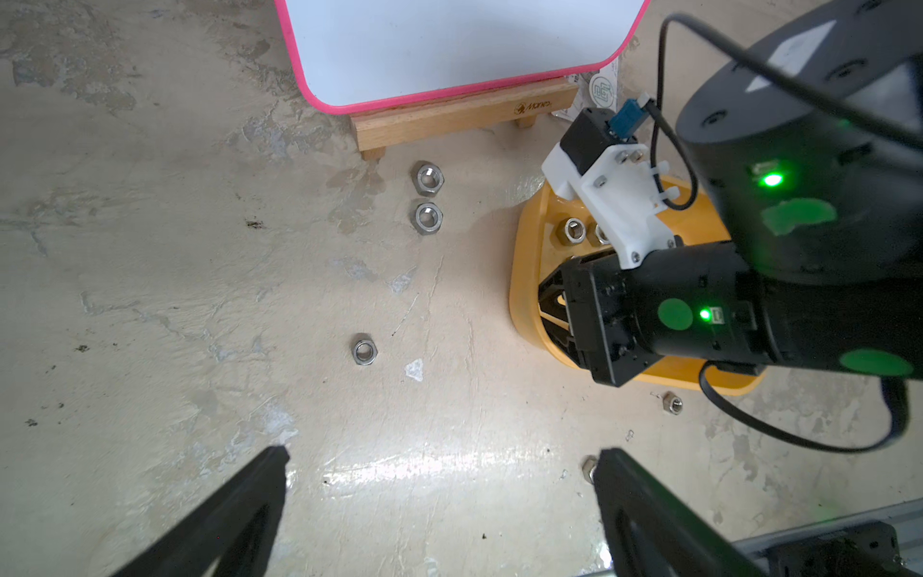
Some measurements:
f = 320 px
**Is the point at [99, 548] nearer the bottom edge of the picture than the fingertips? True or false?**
true

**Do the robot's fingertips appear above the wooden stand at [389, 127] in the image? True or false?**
false

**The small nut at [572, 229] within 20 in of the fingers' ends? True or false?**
true

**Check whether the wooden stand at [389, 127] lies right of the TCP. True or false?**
false

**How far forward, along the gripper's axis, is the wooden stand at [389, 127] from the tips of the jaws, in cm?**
18.4 cm

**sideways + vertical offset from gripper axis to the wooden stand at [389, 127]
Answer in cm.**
left by 4.1 cm and up by 7.5 cm

